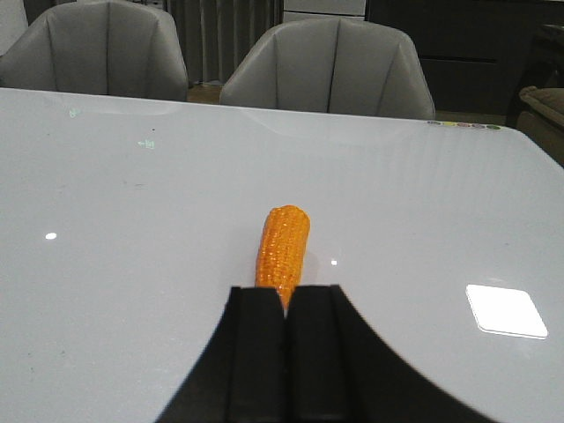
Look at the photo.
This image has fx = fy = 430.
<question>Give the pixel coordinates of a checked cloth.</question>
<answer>Can't see any checked cloth</answer>
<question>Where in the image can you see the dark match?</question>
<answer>Dark match not visible</answer>
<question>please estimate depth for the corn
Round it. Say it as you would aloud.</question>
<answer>Thirty-eight centimetres</answer>
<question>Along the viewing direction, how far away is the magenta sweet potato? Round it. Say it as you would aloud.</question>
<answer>Not visible</answer>
